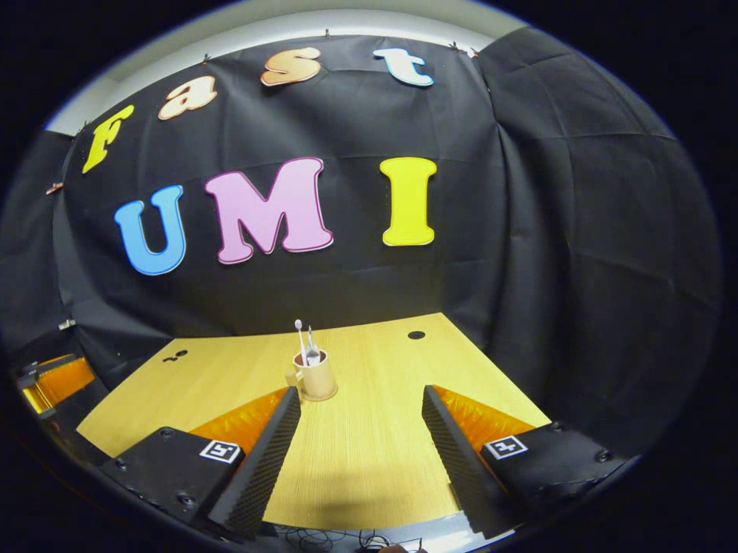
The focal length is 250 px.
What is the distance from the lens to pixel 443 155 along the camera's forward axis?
661mm

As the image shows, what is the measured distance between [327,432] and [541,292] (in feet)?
2.508

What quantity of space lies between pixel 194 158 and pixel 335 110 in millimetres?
462

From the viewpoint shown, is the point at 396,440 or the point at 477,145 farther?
the point at 477,145

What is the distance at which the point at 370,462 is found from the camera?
0.288 metres

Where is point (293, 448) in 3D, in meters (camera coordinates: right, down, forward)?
(-0.126, 0.345, 0.319)

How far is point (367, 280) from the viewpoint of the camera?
77.5cm

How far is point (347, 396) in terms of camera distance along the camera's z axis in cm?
47.2

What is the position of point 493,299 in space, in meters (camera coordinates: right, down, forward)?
(0.449, 0.088, 0.805)

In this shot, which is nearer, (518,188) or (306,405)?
(306,405)

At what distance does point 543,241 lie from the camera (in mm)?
652

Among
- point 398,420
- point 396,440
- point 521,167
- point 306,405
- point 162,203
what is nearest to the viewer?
point 396,440

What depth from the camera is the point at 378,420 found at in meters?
0.392

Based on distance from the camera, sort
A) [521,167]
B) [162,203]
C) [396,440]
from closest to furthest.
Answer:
[396,440], [162,203], [521,167]

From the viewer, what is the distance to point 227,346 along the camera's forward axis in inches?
28.70

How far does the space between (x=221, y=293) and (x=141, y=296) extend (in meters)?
0.404

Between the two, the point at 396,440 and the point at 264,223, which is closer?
the point at 396,440

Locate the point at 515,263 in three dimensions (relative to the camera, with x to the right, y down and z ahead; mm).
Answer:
(486, -50, 716)

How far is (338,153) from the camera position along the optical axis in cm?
62.6

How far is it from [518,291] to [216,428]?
85.6 centimetres

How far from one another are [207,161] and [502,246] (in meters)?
1.019

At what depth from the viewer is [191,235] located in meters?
0.628

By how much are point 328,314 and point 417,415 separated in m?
0.495
